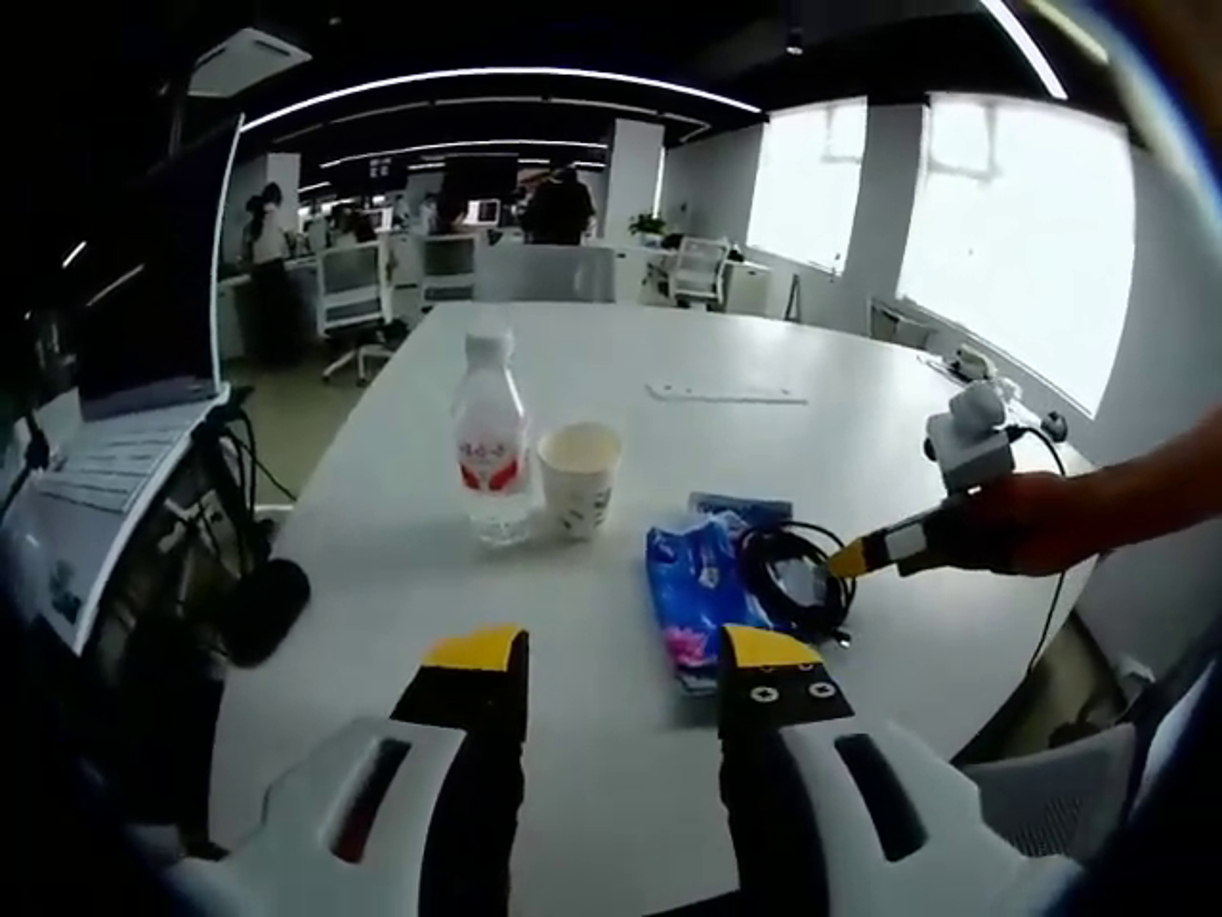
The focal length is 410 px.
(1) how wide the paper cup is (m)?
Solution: 0.053m
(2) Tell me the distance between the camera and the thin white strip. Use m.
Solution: 0.622m
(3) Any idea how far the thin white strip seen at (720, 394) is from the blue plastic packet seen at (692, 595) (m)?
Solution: 0.411m
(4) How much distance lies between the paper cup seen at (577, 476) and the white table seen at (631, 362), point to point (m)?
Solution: 0.448m
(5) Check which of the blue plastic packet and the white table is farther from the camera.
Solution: the white table
